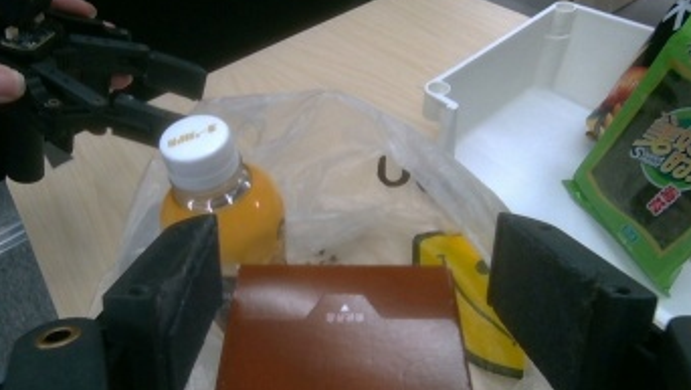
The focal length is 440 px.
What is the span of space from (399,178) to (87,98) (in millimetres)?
210

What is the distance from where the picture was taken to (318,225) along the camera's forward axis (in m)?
0.315

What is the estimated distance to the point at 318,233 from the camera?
322 millimetres

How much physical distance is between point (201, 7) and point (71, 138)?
1113 millimetres

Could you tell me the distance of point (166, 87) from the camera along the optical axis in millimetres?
303

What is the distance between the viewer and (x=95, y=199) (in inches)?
15.24

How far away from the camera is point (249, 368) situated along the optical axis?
0.277 feet

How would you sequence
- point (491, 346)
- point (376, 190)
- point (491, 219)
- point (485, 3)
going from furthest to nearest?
point (485, 3)
point (376, 190)
point (491, 346)
point (491, 219)

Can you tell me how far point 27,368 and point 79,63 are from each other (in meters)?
0.273

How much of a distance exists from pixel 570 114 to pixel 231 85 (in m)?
0.351

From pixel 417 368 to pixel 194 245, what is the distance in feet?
0.169

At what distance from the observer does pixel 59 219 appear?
0.373 m

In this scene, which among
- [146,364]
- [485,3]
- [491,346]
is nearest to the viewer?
[146,364]

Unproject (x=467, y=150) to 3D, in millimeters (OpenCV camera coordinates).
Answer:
(109, -39, 403)

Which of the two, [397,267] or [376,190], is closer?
[397,267]

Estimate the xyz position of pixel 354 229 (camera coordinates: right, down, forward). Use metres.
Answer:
(0.006, 0.026, 0.331)

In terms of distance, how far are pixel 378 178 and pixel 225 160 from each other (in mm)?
164

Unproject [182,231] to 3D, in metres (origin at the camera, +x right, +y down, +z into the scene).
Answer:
(-0.033, 0.007, 0.085)

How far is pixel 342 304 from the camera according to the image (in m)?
0.101

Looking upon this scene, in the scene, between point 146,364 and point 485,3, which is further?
point 485,3

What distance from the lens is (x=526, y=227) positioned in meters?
0.093

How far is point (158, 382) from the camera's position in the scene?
0.212 feet

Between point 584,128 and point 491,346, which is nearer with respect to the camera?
point 491,346
